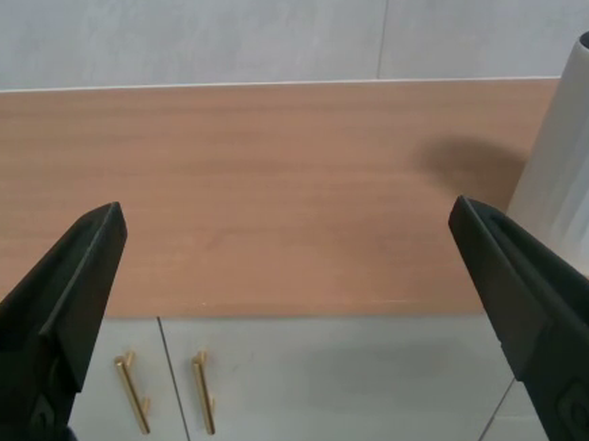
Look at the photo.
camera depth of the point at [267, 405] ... 55.5 cm
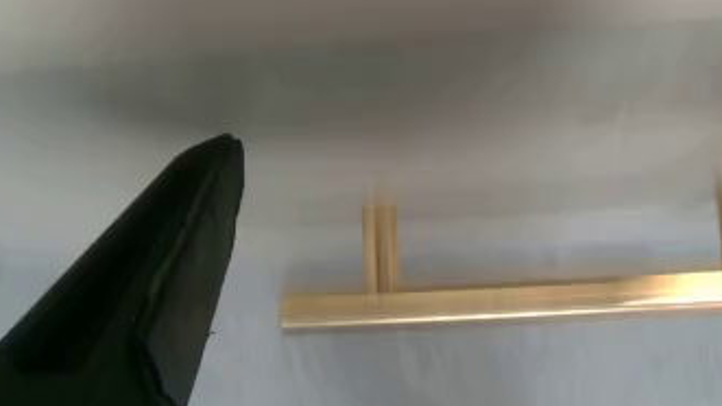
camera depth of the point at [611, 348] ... 61.7 cm
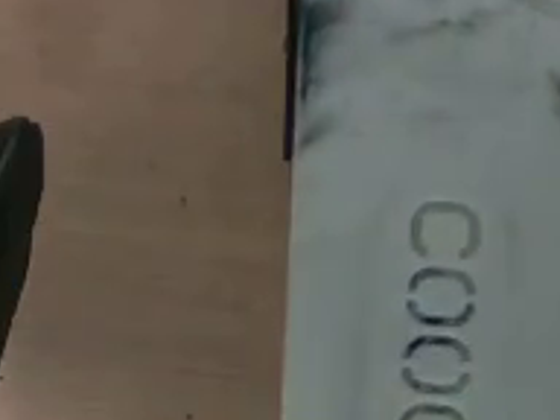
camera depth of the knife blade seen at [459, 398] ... 13.8 cm
